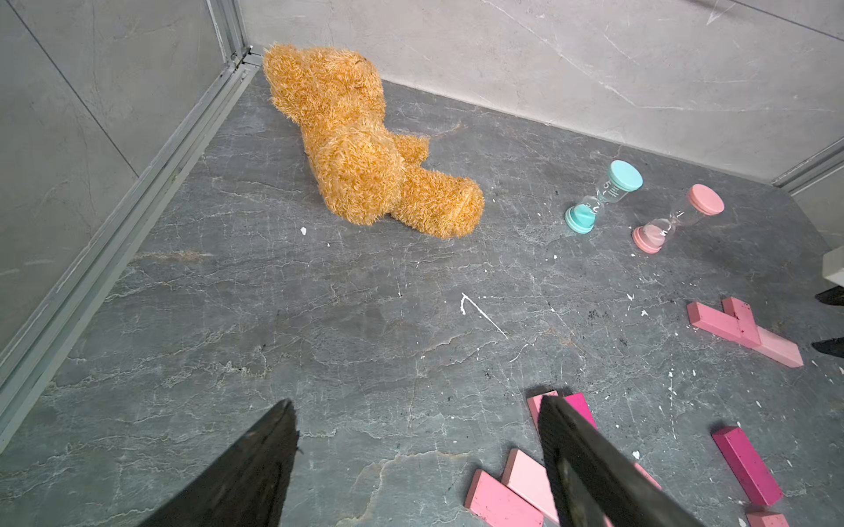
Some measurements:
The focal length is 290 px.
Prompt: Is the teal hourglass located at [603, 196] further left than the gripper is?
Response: No.

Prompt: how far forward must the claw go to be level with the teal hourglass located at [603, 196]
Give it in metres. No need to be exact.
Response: Approx. 0.32 metres.

